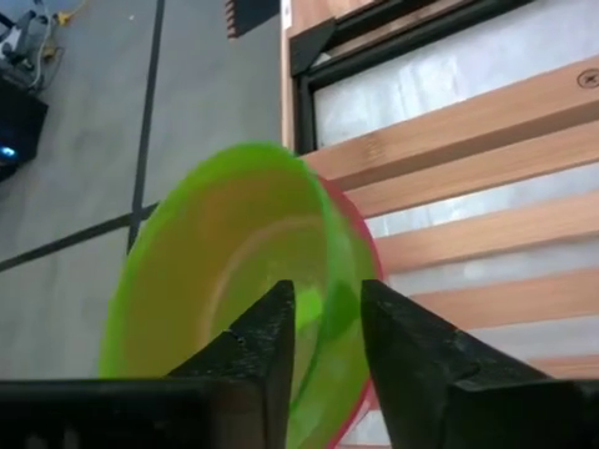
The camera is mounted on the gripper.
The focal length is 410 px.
Range to the spot at pixel column 86, row 223 in m?
2.1 m

What's the distance from my viewpoint to the spot at pixel column 111, row 198 in m?
2.0 m

Find the real distance, not the image one, between the spot at pixel column 373, row 374 and the spot at pixel column 117, row 20. Measure in m.
3.2 m

How far does the spot at pixel column 117, row 20 lie from the point of view of this shot in m?
2.7 m

